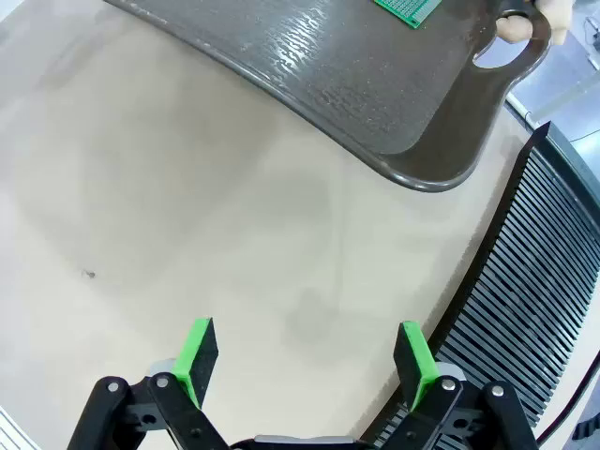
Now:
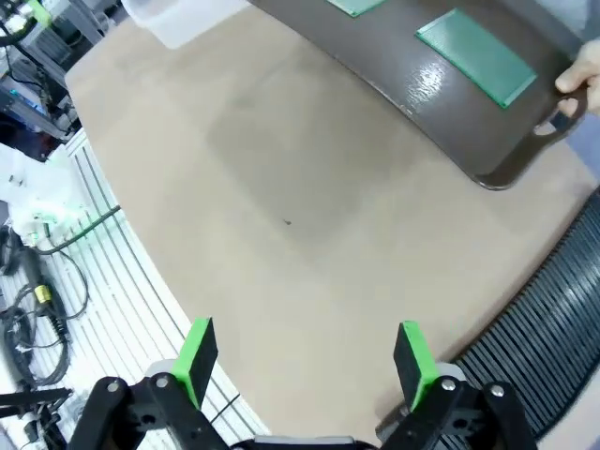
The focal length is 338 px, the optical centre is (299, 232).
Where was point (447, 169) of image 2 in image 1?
[321, 144]
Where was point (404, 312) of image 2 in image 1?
[293, 372]
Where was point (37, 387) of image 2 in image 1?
out of view
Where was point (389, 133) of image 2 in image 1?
[226, 105]
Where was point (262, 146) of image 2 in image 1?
[49, 162]
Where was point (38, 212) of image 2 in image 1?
out of view
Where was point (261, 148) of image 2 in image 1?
[48, 165]
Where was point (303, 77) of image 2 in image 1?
[103, 49]
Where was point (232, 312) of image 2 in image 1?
[63, 410]
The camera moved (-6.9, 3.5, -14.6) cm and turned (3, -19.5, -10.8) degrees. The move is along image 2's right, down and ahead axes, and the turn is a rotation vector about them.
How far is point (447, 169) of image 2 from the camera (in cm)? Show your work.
Match in image 1: (321, 144)
Lens distortion: too large to triangulate
Estimated depth ≈ 41.6 cm
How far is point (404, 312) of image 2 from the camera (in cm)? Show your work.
Match in image 1: (293, 372)
Lens distortion: too large to triangulate
Estimated depth ≈ 39.0 cm
